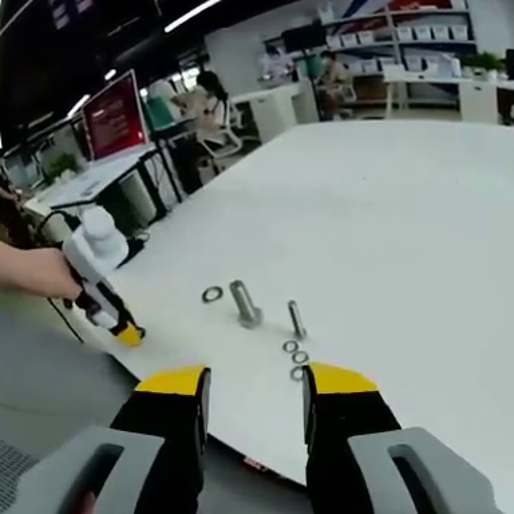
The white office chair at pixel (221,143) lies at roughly 265.2 cm from the camera.
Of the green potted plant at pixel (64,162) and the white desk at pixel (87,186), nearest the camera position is the white desk.
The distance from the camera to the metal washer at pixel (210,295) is 43.8 cm.
